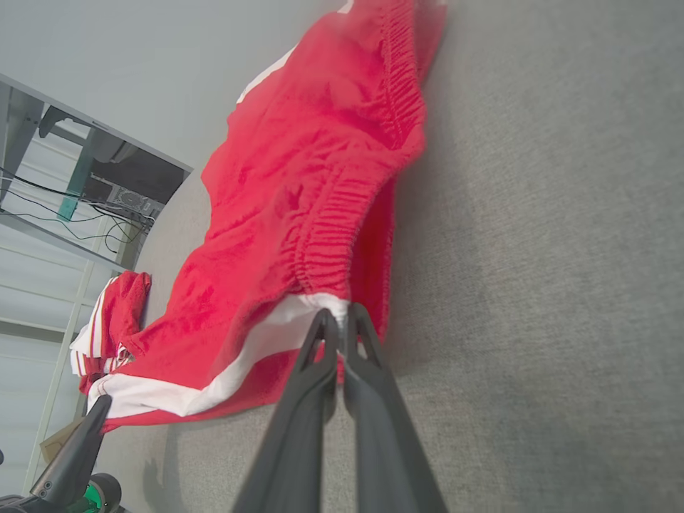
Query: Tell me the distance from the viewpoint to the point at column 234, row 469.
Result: Roughly 221 mm.
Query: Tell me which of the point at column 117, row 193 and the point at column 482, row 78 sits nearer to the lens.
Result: The point at column 482, row 78.
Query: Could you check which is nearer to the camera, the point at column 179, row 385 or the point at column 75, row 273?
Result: The point at column 179, row 385.
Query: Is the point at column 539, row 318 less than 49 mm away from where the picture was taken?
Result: Nope.
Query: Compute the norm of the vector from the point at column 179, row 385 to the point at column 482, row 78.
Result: Roughly 265 mm.
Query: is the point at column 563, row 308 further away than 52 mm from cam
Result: Yep.
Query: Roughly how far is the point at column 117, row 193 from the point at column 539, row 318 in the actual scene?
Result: Roughly 1402 mm.
